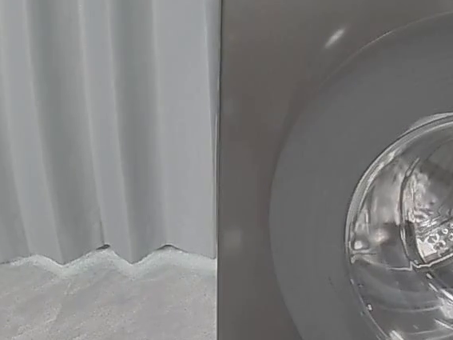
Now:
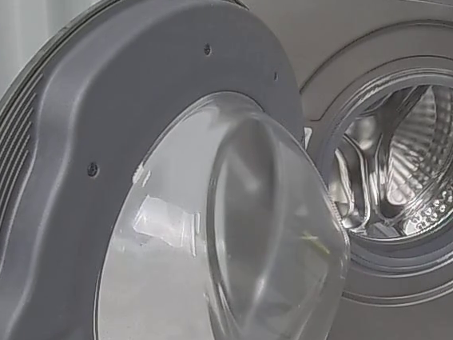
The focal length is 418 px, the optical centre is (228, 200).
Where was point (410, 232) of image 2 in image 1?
[423, 255]
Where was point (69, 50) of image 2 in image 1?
moved
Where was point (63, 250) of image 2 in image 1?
moved
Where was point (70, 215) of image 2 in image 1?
moved
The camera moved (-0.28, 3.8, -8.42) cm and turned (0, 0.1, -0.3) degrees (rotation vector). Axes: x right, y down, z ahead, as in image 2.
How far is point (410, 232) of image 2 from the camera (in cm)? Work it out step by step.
In image 1: (423, 255)
Lens distortion: too large to triangulate
Depth by eye ≈ 71.6 cm
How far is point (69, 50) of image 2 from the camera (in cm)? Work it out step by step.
In image 1: it moved, so can't triangulate
Depth by eye ≈ 21.2 cm
